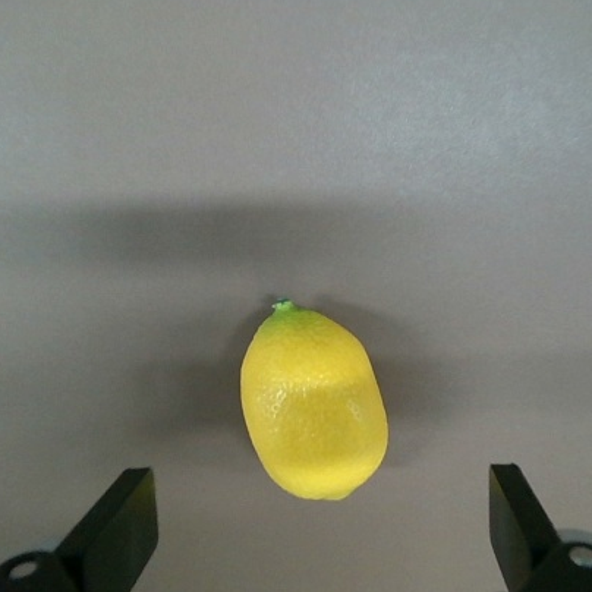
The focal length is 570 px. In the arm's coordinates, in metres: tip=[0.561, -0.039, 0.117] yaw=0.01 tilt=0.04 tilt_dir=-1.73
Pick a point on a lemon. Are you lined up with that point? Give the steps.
Lemon: at (314, 403)
Where the gripper would land: (333, 388)
Gap right in the picture ≈ -0.008 m
Gap up in the picture ≈ -0.005 m
Picture right, in the arm's axes = (cos(yaw), sin(yaw)) = (cos(0.01), sin(0.01)) = (1.000, 0.010)
Picture up, in the arm's axes = (-sin(yaw), cos(yaw)) = (-0.010, 1.000)
Move = gap right × picture right + gap up × picture up = -0.008 × (1.000, 0.010) + (-0.005) × (-0.010, 1.000) = (-0.008, -0.005) m
Target = tip + move = (0.561, -0.039) + (-0.008, -0.005) = (0.553, -0.044) m
Length of the move = √((-0.008)² + (-0.005)²) = 0.009 m
Lined up (within 0.02 m)? 0.009 < 0.02, so yes
